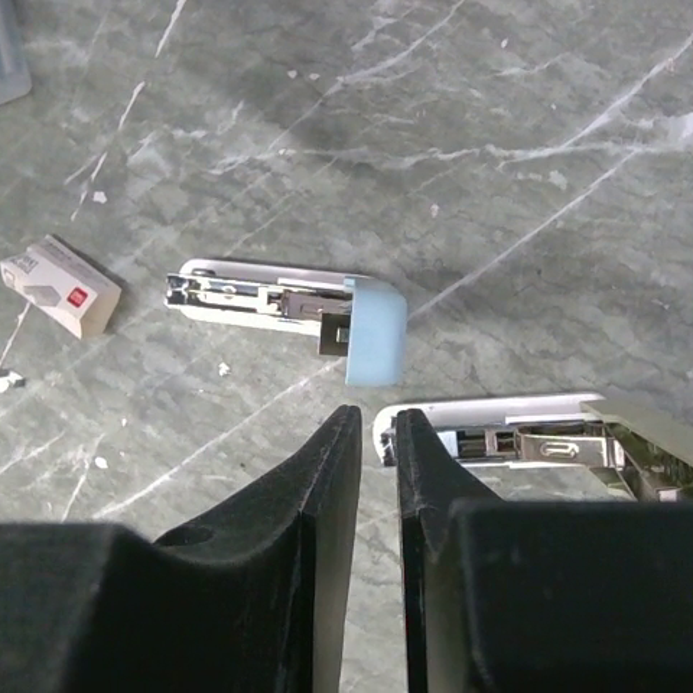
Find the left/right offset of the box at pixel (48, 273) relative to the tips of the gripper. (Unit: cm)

left 17.3 centimetres

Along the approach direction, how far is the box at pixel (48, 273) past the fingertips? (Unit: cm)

approximately 14.7 centimetres

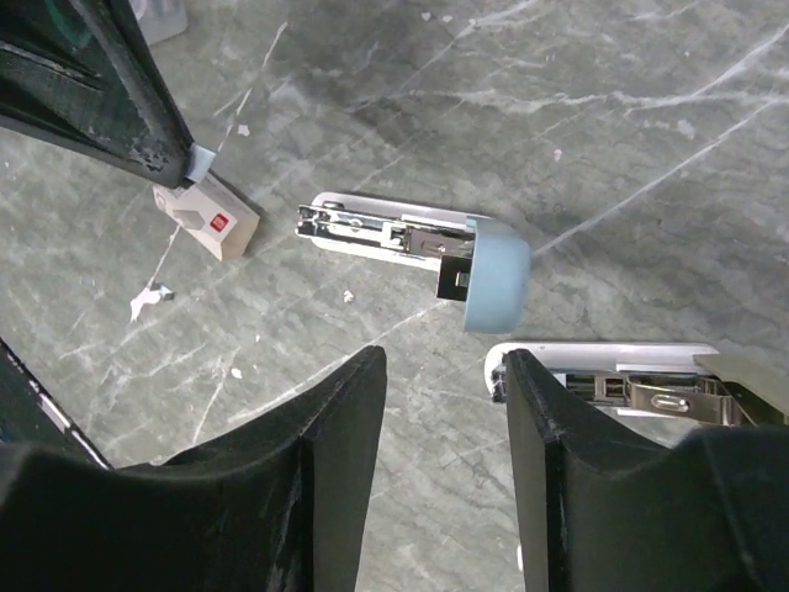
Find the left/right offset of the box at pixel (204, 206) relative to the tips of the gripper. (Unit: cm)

left 13.8 centimetres

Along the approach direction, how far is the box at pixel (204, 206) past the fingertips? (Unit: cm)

approximately 14.1 centimetres

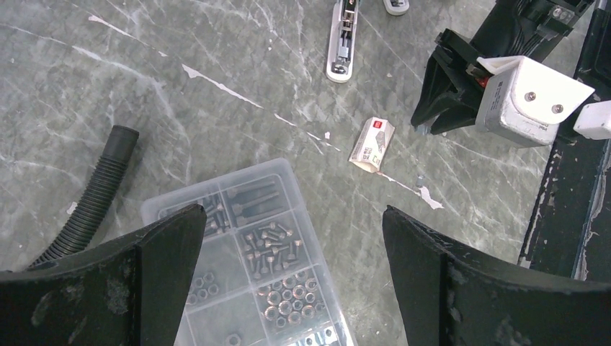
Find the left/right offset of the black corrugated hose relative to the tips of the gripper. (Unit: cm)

left 19.6 centimetres

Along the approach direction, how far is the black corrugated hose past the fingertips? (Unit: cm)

approximately 4.3 centimetres

